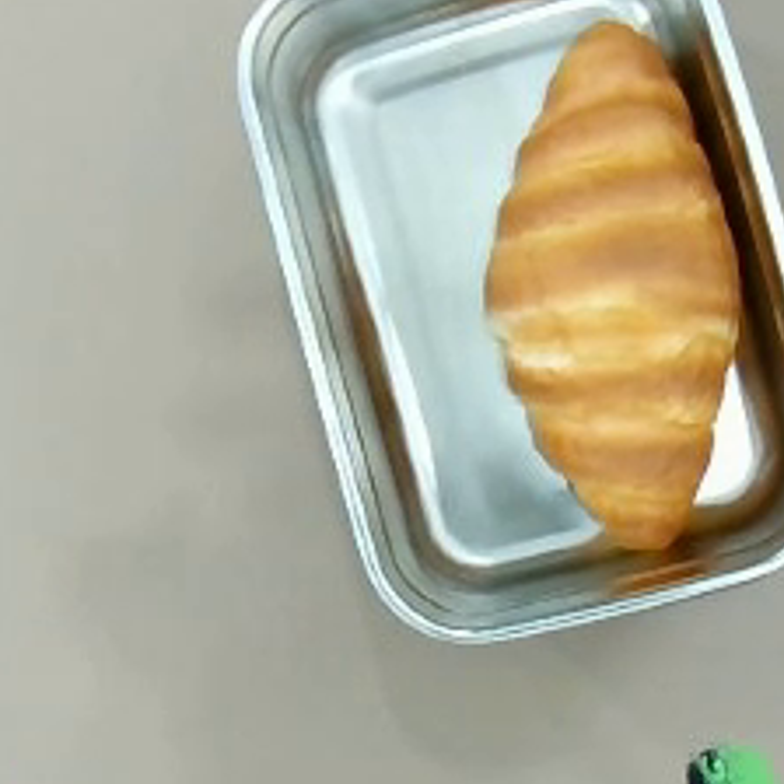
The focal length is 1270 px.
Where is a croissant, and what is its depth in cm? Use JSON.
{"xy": [614, 285], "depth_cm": 32.2}
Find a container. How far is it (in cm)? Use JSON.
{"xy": [393, 71], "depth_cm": 37.2}
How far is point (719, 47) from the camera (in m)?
0.303
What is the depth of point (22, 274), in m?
0.410
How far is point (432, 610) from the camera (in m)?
0.346
